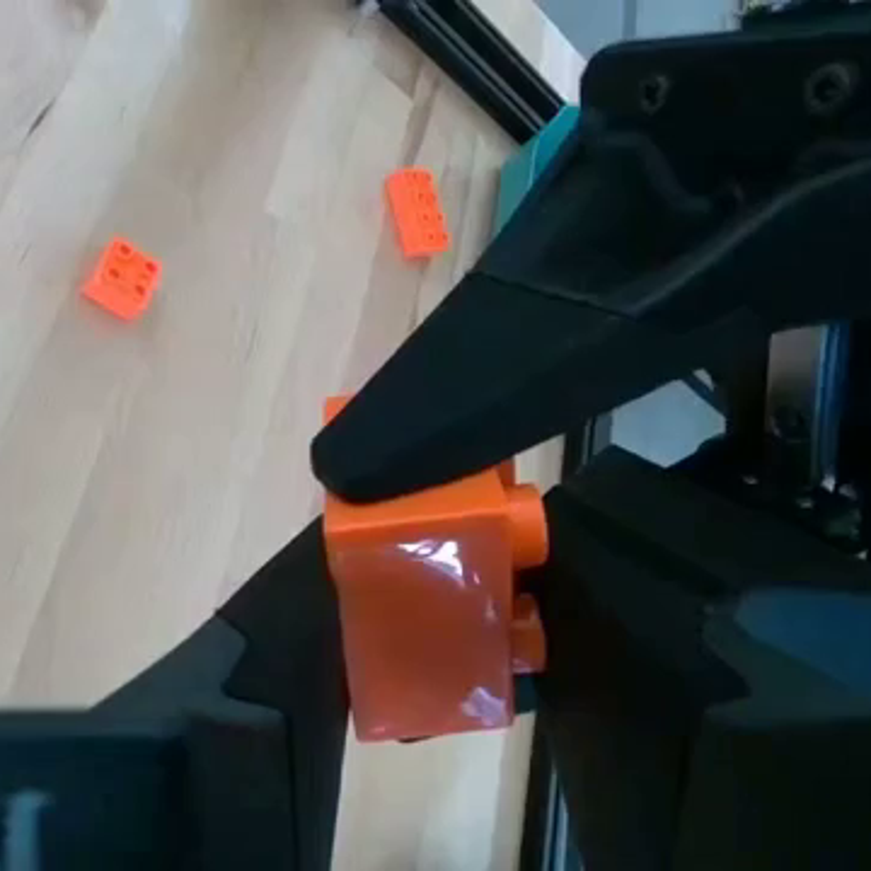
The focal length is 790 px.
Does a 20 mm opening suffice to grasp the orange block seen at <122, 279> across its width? no
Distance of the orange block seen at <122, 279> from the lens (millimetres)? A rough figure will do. approximately 429 mm
